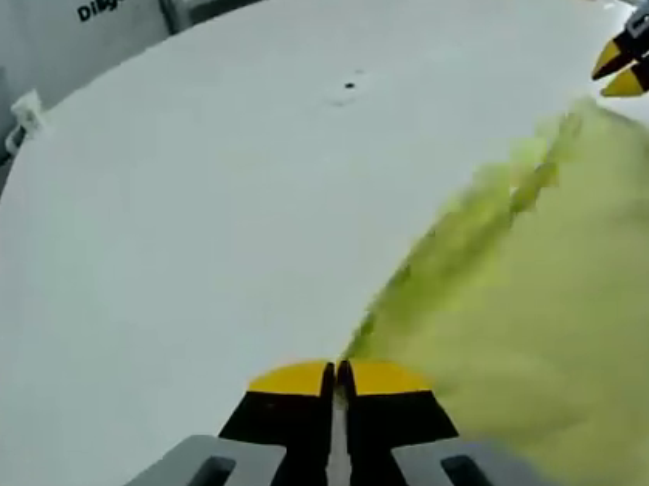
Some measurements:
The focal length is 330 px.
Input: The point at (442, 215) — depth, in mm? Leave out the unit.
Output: 191
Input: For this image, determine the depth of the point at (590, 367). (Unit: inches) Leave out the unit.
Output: 4.3
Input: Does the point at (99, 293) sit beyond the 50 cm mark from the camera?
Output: No
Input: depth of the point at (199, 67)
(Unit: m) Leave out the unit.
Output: 0.418
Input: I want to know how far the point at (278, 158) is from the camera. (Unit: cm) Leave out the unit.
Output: 24.8
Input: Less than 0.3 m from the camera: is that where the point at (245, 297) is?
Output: Yes
